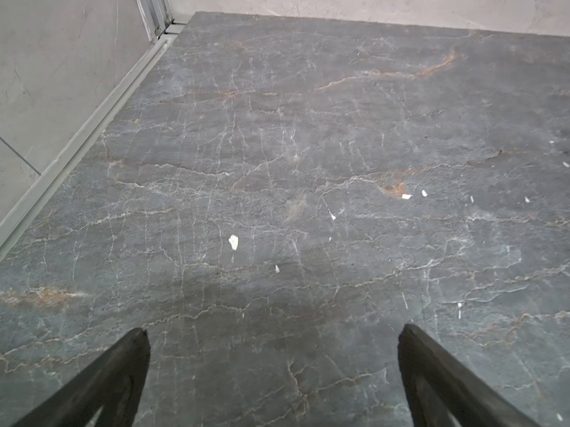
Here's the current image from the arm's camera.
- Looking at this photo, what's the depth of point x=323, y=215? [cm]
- 18.2 centimetres
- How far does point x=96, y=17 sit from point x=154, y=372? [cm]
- 37.2 centimetres
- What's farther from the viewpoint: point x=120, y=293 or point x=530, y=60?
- Point x=530, y=60
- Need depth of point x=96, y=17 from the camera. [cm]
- 28.4 centimetres
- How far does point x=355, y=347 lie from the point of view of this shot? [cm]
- 14.1 centimetres
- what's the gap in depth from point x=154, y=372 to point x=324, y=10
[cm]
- 21.9 centimetres
